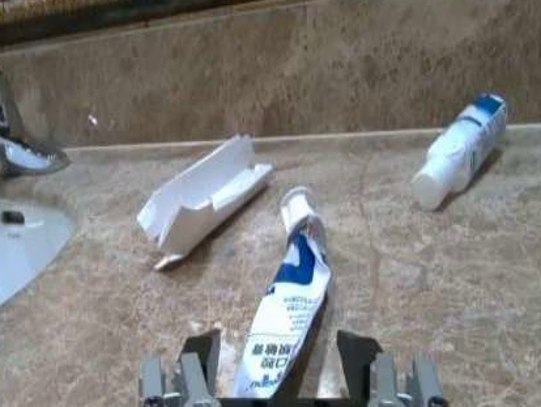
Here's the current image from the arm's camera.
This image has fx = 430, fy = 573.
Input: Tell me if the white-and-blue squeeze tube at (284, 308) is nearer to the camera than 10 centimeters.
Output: nope
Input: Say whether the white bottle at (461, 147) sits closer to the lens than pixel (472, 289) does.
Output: nope
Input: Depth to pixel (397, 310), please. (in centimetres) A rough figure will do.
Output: 27
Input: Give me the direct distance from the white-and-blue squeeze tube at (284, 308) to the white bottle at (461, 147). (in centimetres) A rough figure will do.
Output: 20
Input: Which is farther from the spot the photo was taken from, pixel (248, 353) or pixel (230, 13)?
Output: pixel (230, 13)
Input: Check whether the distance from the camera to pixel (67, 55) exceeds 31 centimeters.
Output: yep
